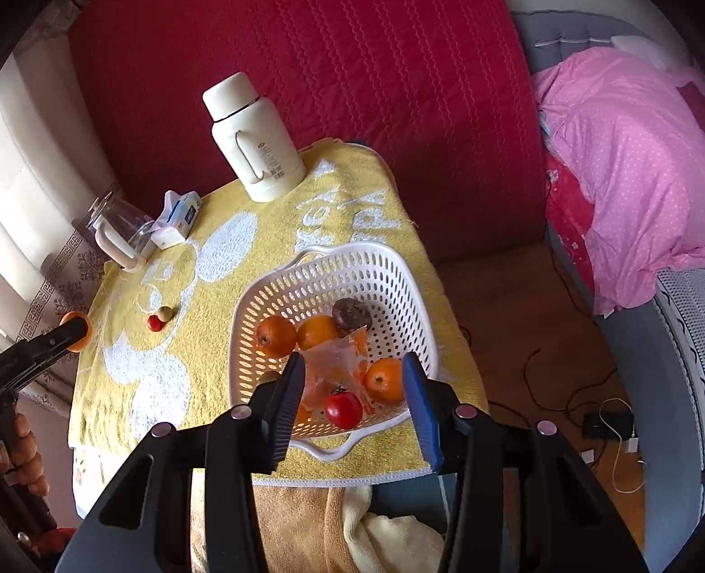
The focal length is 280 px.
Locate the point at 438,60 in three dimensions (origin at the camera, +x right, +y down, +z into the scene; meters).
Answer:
(0.290, -0.764, 0.672)

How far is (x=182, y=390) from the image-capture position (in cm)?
30.3

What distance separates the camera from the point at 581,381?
27.01 inches

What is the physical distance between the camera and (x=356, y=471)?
199mm

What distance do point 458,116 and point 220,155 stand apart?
0.88m

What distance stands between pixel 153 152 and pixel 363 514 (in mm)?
1305

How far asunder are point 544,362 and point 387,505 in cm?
89.3

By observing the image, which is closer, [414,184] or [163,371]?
[163,371]

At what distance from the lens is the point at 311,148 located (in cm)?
55.4

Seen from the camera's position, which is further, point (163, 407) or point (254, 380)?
point (163, 407)

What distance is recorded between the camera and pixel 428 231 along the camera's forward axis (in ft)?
3.49

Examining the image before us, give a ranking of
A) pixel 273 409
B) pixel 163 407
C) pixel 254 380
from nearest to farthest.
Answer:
pixel 273 409
pixel 254 380
pixel 163 407

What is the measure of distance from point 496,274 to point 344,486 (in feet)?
3.53

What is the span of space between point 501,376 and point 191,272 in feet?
3.10

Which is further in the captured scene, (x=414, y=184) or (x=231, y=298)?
(x=414, y=184)

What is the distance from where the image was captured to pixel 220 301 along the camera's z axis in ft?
1.23

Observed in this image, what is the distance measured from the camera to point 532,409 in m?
0.71

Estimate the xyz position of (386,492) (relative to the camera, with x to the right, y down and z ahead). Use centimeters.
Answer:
(3.0, 17.5, 18.9)

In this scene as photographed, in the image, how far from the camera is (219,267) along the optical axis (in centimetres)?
42.3

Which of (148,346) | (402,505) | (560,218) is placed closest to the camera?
(402,505)

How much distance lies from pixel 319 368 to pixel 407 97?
915mm

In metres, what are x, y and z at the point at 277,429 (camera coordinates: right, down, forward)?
(-0.023, 0.043, 0.074)

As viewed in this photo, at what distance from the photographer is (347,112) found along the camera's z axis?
81.1 centimetres
